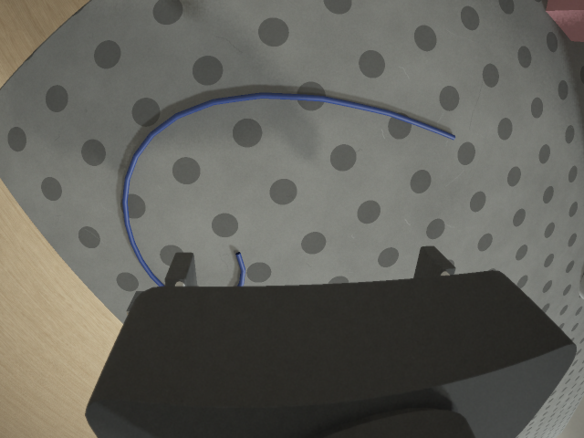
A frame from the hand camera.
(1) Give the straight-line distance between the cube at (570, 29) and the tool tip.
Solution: 11.0 inches
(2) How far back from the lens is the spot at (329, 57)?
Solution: 6.5 inches
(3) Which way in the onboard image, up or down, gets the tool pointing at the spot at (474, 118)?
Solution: Up
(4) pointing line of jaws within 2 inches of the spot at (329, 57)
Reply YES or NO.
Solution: NO
